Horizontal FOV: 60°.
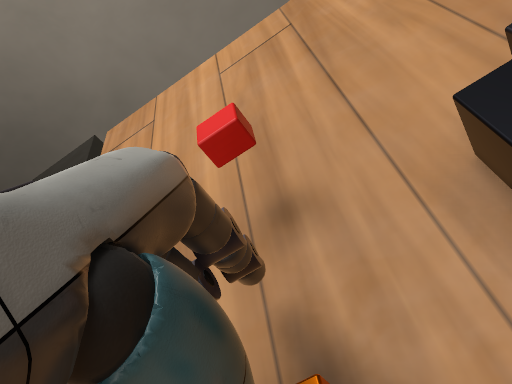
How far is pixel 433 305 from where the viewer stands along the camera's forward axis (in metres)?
0.230

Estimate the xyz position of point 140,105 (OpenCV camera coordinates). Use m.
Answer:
(-0.570, -0.427, 2.198)

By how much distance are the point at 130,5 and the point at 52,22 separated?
34.5 cm

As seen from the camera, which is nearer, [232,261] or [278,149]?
[232,261]

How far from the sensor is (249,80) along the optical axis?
559 mm

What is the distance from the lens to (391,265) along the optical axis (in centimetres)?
26.0

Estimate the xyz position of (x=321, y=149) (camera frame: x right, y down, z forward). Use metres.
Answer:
(0.055, -0.036, 0.375)

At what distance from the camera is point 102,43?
6.576ft

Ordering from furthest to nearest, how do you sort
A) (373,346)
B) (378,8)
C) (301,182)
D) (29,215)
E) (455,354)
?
(378,8)
(301,182)
(373,346)
(455,354)
(29,215)

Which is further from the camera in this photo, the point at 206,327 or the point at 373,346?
the point at 373,346

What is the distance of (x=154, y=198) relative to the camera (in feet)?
0.408

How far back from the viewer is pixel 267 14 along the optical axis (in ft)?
6.662

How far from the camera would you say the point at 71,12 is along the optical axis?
1.913 metres

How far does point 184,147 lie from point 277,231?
23.8 cm

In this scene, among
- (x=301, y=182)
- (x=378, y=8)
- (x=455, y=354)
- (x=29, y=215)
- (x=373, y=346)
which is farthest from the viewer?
(x=378, y=8)

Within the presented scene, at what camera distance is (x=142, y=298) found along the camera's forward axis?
0.309ft

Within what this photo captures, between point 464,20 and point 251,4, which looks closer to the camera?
point 464,20

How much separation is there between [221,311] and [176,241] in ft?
0.125

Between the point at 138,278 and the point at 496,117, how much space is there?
200 millimetres

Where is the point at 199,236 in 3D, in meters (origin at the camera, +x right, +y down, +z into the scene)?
(-0.023, 0.018, 0.184)

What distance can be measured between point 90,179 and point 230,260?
0.378 ft

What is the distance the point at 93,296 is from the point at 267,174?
31.3 cm

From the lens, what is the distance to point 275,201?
36.4 cm
